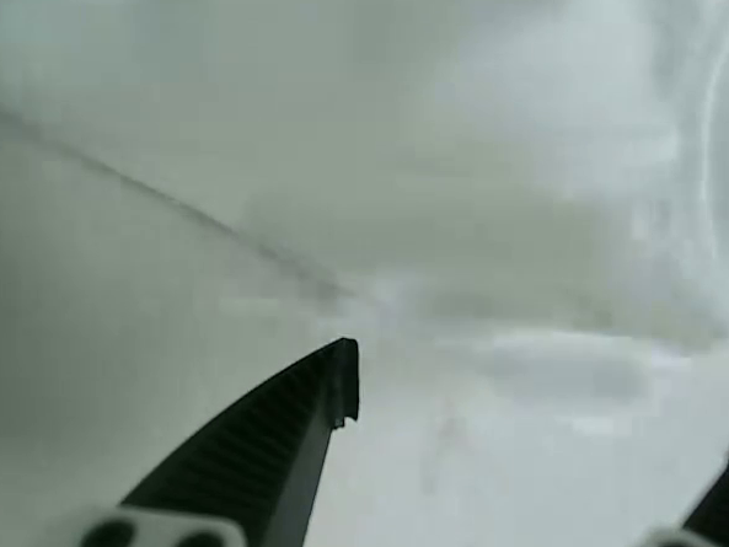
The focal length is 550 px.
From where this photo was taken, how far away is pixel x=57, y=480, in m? 0.148 meters
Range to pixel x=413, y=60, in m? 0.117 meters
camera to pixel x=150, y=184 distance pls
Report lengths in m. 0.127 meters
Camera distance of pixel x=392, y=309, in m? 0.133 meters
